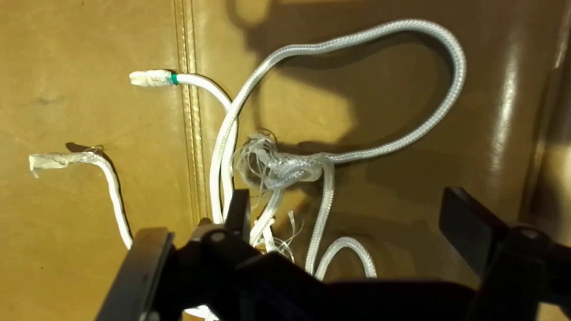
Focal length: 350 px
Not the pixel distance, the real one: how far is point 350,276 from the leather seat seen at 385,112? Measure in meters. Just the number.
0.114

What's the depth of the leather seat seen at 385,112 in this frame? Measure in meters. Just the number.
0.220

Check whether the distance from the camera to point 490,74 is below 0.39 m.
yes

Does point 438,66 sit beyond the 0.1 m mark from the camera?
yes

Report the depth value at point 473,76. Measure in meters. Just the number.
0.207

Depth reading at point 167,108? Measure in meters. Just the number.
0.246

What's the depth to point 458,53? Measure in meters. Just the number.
0.202

